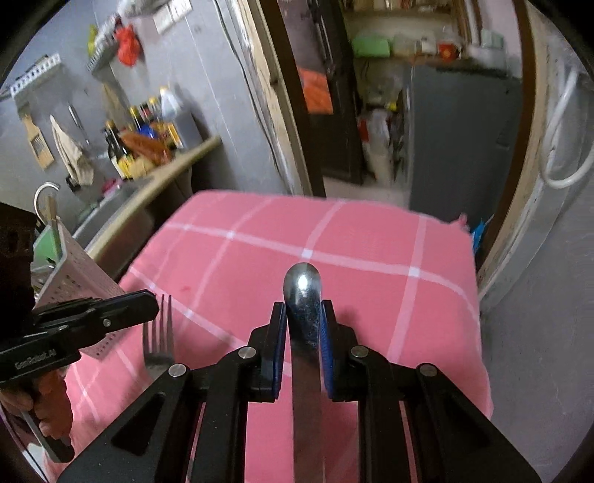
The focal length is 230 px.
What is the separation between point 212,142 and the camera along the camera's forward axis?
648 mm

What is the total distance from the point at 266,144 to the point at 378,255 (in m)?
0.56

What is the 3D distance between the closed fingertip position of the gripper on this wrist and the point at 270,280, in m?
0.09

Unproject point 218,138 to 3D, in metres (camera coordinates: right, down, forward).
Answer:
(-0.266, -0.374, 0.666)

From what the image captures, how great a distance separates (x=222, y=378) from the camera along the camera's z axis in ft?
0.21

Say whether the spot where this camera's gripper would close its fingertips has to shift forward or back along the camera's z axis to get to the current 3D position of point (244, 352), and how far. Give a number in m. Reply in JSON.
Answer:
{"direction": "back", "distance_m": 0.050}

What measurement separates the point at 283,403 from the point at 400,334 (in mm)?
102

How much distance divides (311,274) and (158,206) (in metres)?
0.80

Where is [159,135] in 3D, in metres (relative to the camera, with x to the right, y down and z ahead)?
(-0.525, -0.438, 0.670)

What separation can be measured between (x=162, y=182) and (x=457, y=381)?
699 mm

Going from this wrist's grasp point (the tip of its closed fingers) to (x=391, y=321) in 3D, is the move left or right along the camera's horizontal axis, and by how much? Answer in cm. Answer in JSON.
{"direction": "right", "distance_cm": 6.9}

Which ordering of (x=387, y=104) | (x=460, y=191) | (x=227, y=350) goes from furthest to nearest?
(x=387, y=104), (x=460, y=191), (x=227, y=350)

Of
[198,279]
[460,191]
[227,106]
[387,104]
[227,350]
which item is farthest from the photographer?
[387,104]

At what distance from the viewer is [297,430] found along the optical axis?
0.307ft

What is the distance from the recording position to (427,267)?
0.571 feet

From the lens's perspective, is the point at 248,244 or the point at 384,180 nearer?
the point at 248,244

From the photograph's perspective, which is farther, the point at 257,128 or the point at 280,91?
the point at 257,128

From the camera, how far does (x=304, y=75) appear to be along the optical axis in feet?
3.49

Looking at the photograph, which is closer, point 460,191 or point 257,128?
point 257,128

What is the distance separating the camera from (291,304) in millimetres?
117

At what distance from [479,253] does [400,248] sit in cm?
80.9

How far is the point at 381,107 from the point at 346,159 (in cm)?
51.1

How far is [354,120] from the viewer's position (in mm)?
1194

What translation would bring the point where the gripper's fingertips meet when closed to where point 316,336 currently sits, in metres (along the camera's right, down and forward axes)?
(0.008, 0.008, -0.015)

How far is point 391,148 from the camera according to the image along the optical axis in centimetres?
129.3

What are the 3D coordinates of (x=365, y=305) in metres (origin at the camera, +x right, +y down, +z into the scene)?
(0.054, 0.043, 0.173)

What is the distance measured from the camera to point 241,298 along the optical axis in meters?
0.22
